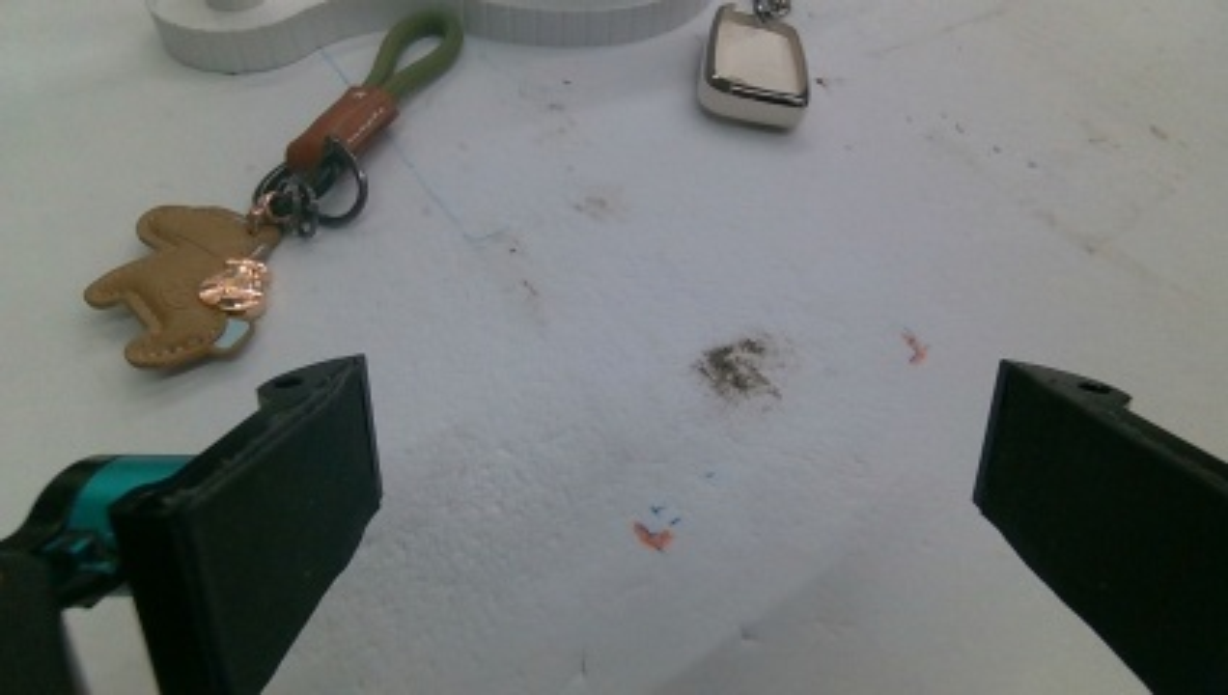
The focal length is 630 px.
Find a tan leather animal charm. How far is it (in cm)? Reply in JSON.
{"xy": [189, 288], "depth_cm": 16.0}
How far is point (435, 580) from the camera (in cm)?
13.1
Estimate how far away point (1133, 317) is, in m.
0.199
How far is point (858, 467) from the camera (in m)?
0.157
